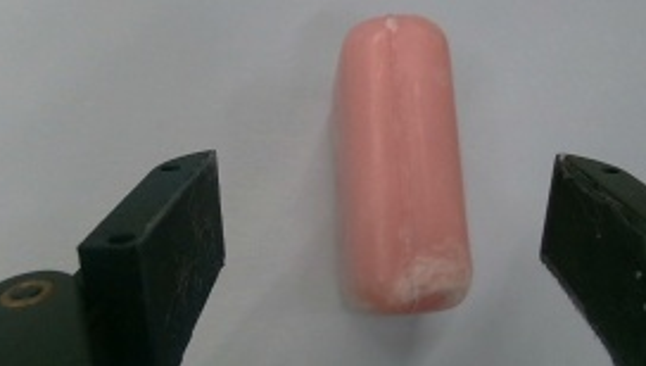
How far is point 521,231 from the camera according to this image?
0.581 ft

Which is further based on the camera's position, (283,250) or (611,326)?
(283,250)

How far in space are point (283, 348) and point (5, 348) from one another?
0.110 metres

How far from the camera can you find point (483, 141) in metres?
0.184

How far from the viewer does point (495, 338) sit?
0.551 feet

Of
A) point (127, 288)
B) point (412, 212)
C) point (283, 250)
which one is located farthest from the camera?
point (283, 250)

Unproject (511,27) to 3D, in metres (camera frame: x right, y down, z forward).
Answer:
(0.072, -0.059, 0.195)

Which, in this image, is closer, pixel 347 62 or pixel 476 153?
pixel 347 62

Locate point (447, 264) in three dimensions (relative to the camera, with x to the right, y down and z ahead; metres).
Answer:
(0.029, 0.019, 0.119)

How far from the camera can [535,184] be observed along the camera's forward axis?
0.595 ft

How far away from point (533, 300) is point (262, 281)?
0.302ft

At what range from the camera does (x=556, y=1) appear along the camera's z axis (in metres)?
0.198

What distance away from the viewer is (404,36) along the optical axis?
5.27 inches

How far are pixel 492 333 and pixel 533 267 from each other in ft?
0.090

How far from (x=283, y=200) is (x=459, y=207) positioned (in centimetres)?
7.0

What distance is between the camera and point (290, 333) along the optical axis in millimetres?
166

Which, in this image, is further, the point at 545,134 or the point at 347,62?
the point at 545,134

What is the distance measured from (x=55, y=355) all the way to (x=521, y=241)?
0.501 ft

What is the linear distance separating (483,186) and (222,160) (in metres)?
0.092

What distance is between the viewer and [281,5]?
19.3 cm

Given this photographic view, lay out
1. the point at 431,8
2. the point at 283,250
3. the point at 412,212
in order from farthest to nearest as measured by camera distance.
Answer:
the point at 431,8 → the point at 283,250 → the point at 412,212

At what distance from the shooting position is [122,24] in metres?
0.190

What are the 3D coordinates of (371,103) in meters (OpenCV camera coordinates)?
(0.012, -0.020, 0.131)
